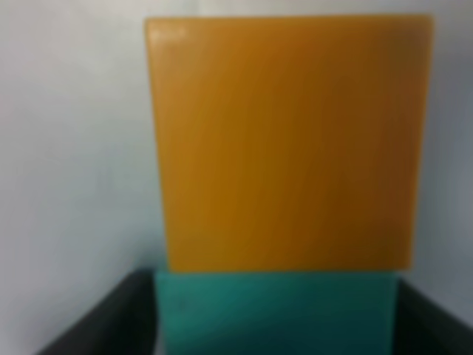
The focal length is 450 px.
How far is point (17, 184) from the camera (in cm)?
10.3
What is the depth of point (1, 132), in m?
0.099
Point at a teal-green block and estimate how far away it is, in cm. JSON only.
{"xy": [288, 313], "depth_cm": 8.8}
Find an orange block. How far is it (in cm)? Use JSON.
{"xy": [290, 117], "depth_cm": 7.4}
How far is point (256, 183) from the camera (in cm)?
7.9
